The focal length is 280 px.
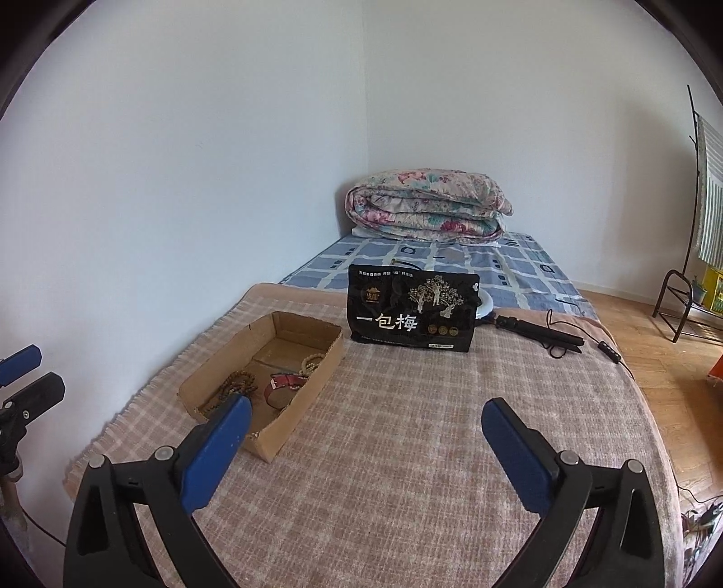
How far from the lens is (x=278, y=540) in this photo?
8.69 inches

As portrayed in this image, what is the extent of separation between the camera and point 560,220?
1329mm

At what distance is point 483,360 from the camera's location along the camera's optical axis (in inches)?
18.86

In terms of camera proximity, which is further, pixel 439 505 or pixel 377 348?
pixel 377 348

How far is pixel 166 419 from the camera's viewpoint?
1.178 ft

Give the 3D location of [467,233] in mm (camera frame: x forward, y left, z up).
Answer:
(1142, -462, 361)

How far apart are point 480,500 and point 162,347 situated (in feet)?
2.037

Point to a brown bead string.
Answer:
(235, 386)

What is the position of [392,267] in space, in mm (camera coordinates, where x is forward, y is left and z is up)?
(484, -49, 82)

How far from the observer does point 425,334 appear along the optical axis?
0.502m

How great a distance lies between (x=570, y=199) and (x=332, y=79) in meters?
1.482

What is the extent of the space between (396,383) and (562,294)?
2.242ft

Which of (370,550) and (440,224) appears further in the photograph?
(440,224)

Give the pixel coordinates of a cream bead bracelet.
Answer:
(312,362)

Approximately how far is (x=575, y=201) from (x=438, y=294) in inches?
60.54

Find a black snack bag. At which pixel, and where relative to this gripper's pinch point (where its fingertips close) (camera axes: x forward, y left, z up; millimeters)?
[414, 311], offset (371, -90, 42)

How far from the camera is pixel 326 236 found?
3.834 feet

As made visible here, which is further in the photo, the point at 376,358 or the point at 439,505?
the point at 376,358

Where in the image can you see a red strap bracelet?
[284,382]

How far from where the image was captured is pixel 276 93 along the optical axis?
636mm

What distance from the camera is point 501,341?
0.524 m

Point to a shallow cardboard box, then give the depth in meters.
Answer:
[289, 420], 0.339 meters
